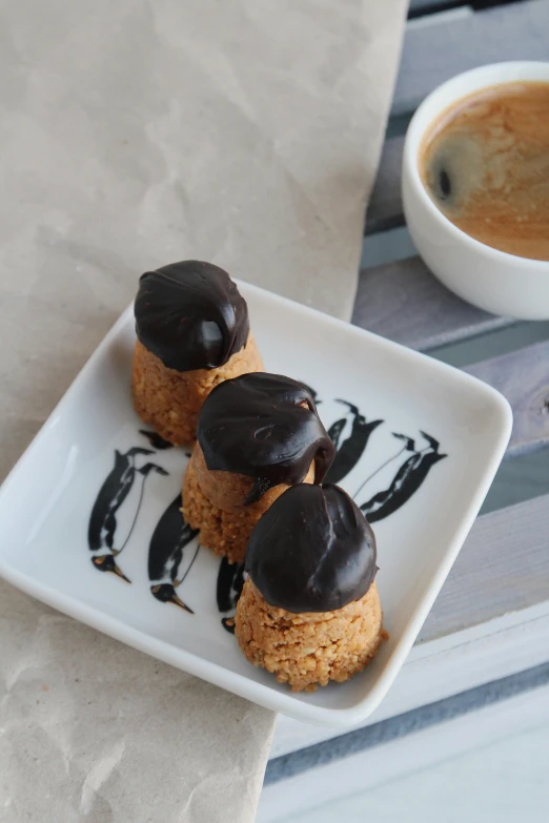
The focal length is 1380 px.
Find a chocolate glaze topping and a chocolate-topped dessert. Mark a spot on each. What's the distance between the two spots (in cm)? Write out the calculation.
Chocolate glaze topping: pixel (264, 431), depth ≈ 37.5 cm
Chocolate-topped dessert: pixel (310, 590), depth ≈ 35.1 cm
Gap in the image plane ≈ 4.2 cm
Depth gap = 37.5 - 35.1 = 2.4 cm
Distance = sqrt(gap in the image plane^2 + depth gap^2) = sqrt(4.2^2 + 2.4^2) = 4.8 cm
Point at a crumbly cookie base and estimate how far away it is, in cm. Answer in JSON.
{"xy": [309, 639], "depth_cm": 36.8}
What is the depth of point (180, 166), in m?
0.518
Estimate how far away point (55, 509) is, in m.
0.419
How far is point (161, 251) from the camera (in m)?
0.498
